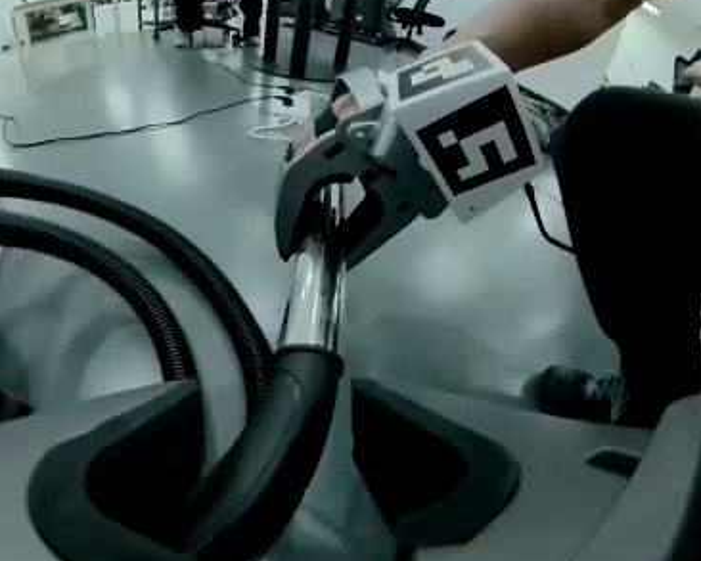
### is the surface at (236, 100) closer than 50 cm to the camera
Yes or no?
No

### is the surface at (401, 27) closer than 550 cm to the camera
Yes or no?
Yes

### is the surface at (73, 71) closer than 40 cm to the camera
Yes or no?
No

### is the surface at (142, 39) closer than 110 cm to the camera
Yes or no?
No

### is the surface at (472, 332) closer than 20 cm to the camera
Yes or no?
No

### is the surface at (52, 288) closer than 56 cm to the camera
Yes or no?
Yes

